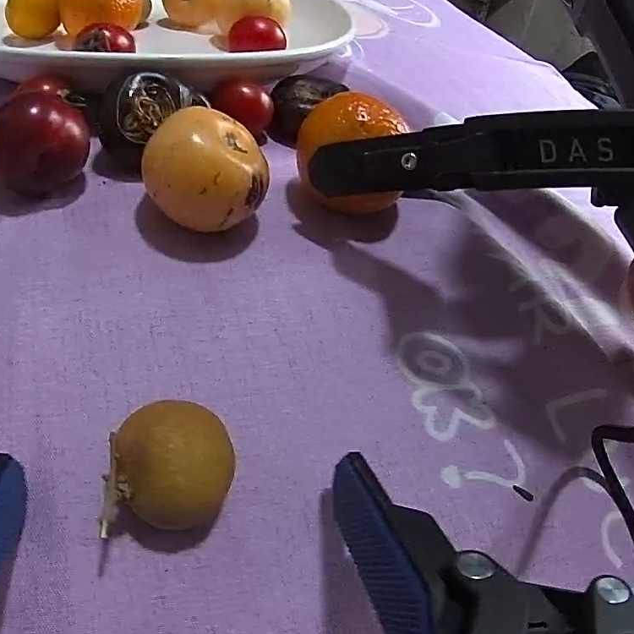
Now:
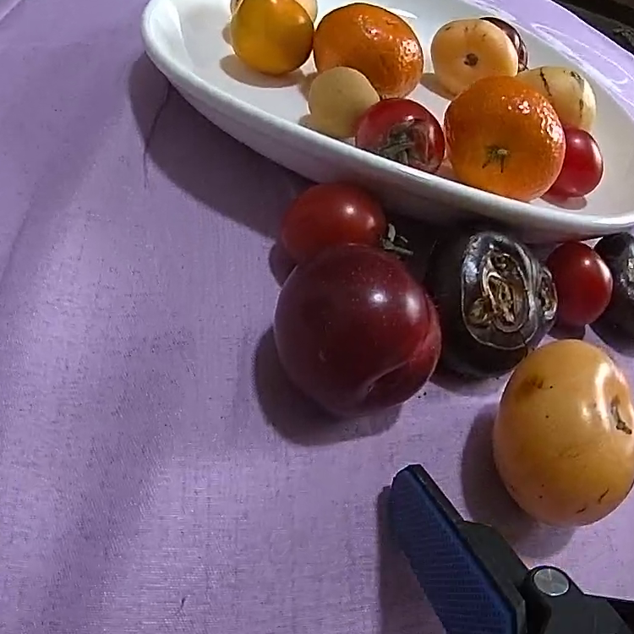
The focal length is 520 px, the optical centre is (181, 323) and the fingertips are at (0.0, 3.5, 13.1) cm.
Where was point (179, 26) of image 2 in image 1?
out of view
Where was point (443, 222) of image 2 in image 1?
[113, 81]
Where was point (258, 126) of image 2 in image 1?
[4, 57]
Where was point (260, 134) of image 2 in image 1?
[6, 63]
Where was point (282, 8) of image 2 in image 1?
out of view
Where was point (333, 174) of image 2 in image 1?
[42, 73]
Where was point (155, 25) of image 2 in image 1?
out of view
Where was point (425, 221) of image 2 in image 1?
[105, 88]
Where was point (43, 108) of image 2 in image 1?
out of view
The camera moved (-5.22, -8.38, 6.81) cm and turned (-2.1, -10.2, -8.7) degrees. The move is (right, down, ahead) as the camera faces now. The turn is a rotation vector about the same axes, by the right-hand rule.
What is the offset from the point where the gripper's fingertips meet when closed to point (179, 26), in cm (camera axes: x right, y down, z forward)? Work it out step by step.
In image 1: out of view, so can't triangulate
Depth by eye ≈ 22.0 cm
Right of the camera ≈ -0.1 cm
Down from the camera ≈ -14.2 cm
Offset = (right, down, depth) - fingertips = (-0.1, -14.2, 22.0) - (0.0, 3.5, 13.1) = (-0.1, -17.7, 8.9) cm
Between the fingers? no
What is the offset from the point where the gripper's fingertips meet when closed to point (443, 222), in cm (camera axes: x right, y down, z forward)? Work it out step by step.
In image 1: (113, 81)
Lens distortion: too large to triangulate
Depth by eye ≈ 14.3 cm
Right of the camera ≈ 8.0 cm
Down from the camera ≈ -3.1 cm
Offset = (right, down, depth) - fingertips = (8.0, -3.1, 14.3) - (0.0, 3.5, 13.1) = (8.0, -6.6, 1.2) cm
Between the fingers? no
